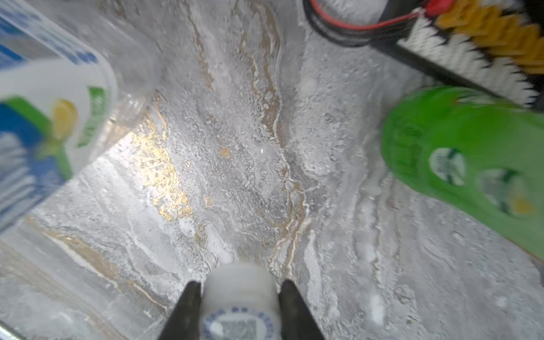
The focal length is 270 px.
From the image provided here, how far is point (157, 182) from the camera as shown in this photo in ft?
0.629

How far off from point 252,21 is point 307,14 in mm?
36

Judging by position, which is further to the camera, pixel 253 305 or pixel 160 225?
pixel 160 225

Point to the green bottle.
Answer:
(491, 167)

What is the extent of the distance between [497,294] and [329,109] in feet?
0.760

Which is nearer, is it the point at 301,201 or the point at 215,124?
the point at 215,124

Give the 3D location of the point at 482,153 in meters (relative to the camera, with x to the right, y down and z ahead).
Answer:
(0.093, -0.008, 0.130)

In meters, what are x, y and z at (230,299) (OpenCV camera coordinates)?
(-0.013, 0.036, 0.082)

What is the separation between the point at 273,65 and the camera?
17.8cm

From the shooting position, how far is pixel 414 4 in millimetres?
166

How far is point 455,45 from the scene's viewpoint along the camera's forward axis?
17.7 cm

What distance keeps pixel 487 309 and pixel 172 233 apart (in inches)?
11.53

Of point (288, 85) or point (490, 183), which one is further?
point (288, 85)

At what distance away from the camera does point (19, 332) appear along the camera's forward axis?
0.715 feet

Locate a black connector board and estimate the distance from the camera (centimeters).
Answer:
(491, 36), 17.2 centimeters

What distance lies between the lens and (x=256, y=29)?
6.62 inches

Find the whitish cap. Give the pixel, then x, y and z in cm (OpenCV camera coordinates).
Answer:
(240, 313), at (-1.0, 3.9, 8.1)

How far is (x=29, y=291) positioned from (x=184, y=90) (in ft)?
0.668

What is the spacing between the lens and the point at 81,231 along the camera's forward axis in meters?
0.195

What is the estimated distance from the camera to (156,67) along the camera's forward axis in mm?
166
